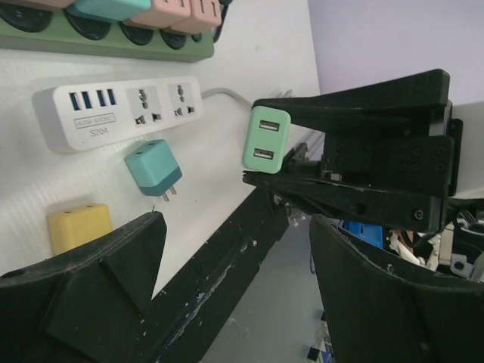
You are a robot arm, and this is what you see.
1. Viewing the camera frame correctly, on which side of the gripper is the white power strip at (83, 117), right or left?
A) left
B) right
A)
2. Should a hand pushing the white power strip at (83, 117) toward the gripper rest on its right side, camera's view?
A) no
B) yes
A)
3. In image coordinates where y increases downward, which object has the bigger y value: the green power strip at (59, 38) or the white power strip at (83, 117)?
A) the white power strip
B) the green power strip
A)
